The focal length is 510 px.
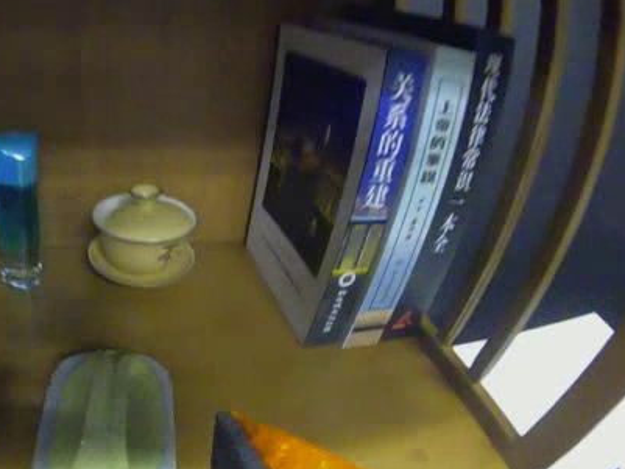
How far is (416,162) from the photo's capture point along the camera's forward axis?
0.33 metres

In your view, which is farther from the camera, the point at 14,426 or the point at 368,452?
the point at 368,452

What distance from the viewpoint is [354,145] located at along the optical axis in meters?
0.34

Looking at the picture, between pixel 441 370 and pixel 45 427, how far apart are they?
30.3 centimetres

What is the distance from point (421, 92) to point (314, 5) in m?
0.19

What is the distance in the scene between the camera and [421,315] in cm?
43.0

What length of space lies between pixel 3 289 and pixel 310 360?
10.43 inches

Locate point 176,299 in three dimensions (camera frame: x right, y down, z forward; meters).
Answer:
(-0.113, 0.064, 0.419)

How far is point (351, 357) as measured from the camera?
40.1 centimetres

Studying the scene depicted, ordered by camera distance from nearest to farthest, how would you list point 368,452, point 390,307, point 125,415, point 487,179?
point 125,415
point 368,452
point 487,179
point 390,307

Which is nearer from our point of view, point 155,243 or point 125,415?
point 125,415

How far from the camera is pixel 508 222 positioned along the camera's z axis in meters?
0.35

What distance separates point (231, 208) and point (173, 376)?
0.737 feet

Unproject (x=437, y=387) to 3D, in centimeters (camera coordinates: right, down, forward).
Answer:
(11.0, 13.3, 38.6)

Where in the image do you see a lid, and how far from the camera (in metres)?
[144, 232], 0.384 metres

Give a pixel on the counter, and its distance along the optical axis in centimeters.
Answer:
[331, 384], 36.8 centimeters

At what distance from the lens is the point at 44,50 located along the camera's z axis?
1.145ft

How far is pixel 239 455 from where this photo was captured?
128 millimetres

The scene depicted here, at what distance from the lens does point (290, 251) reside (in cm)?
42.8

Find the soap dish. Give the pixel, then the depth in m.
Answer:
[105,435], 0.215 m
